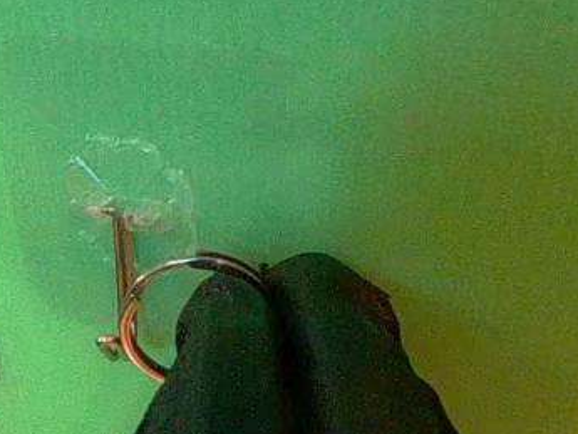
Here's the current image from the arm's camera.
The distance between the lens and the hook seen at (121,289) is 11 cm.
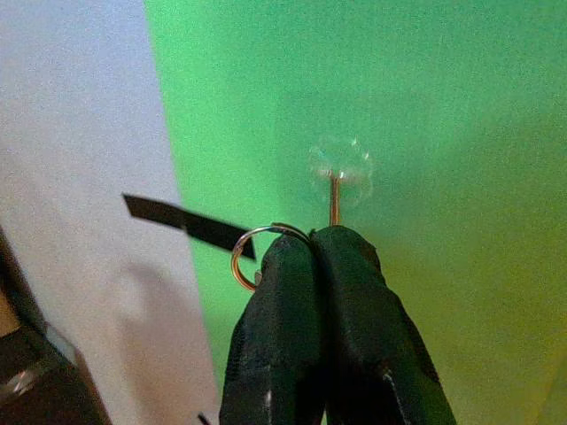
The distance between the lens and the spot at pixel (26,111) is 28 cm.
